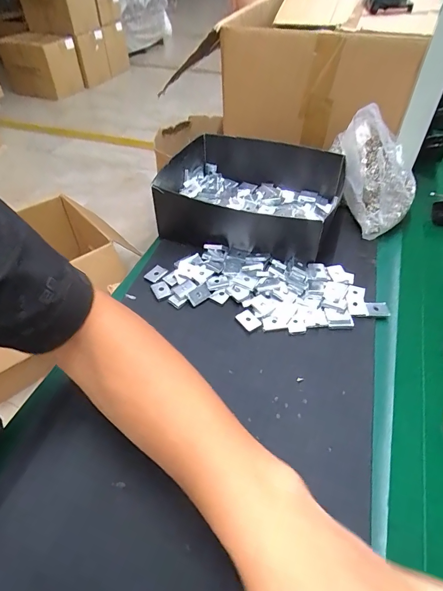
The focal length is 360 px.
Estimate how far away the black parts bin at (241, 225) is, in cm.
54.2
